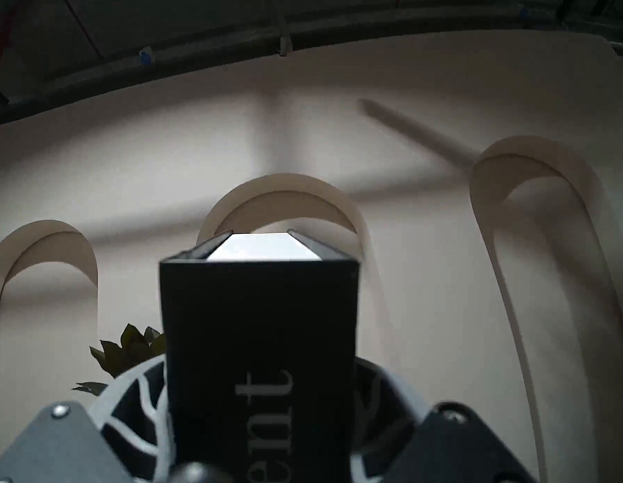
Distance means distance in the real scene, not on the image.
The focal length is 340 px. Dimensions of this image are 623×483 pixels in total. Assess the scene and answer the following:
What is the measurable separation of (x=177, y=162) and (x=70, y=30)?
2.805 metres

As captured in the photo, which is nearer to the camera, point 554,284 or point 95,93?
point 554,284

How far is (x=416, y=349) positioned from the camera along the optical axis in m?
1.411

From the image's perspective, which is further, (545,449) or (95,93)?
(95,93)

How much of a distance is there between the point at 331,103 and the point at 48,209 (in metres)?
1.647

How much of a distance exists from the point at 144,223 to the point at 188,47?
3.717 feet

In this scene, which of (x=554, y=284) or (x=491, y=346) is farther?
(x=554, y=284)

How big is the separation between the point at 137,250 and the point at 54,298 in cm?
64.0

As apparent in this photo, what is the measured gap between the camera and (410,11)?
2099mm

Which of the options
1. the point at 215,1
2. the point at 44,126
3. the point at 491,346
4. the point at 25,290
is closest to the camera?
the point at 491,346

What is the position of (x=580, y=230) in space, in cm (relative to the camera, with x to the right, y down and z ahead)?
(150.5, -6.9, 180.6)

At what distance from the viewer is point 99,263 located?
150.7cm

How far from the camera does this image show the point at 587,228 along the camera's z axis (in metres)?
1.808

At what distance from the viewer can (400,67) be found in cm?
193.4

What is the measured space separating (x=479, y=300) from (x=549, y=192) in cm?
91.2

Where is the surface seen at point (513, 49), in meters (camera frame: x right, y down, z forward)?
(1.290, -1.210, 2.025)

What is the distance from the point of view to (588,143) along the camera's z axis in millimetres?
1787

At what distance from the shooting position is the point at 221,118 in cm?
180.5

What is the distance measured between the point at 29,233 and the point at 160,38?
8.969 ft

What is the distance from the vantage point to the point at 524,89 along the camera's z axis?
1905 millimetres

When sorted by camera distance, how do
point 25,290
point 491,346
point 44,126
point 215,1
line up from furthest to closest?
point 215,1, point 44,126, point 25,290, point 491,346

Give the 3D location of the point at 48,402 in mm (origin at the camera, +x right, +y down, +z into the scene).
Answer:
(-1345, 831, 1439)

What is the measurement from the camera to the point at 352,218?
5.665 feet
